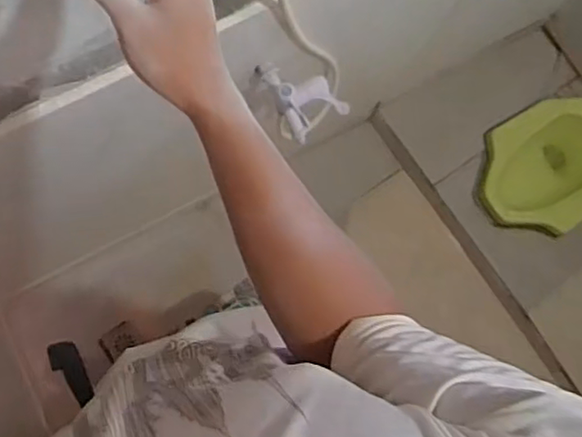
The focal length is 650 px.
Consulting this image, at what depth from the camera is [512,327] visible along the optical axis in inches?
77.70

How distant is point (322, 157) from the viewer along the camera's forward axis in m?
2.092

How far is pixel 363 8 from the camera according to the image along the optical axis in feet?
5.847

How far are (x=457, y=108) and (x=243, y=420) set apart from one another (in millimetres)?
1702

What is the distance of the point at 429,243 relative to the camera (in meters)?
2.049

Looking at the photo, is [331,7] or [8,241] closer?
[8,241]

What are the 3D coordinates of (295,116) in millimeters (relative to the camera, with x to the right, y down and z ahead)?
(8, -173, 1105)

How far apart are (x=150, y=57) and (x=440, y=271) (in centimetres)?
175.2

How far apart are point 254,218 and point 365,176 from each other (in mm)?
1606

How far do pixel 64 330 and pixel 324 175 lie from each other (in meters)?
0.932

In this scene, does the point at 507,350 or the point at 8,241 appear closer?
the point at 8,241

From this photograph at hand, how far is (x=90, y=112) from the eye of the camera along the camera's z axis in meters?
1.523

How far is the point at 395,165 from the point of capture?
78.41 inches

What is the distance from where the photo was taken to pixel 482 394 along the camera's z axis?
356 mm

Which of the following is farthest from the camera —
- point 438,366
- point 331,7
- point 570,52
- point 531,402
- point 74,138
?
point 570,52

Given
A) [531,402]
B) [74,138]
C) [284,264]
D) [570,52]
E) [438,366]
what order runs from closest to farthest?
[531,402] → [438,366] → [284,264] → [74,138] → [570,52]

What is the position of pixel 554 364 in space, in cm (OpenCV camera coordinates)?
(77.1, 42.7, 194.7)

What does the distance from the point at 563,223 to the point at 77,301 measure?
1.579 m

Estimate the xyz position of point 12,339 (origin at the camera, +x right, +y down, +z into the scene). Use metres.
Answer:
(-0.706, 0.308, 1.610)

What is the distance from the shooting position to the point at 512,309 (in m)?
1.936

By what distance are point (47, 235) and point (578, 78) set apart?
1.632 m

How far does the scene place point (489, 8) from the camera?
1818 mm
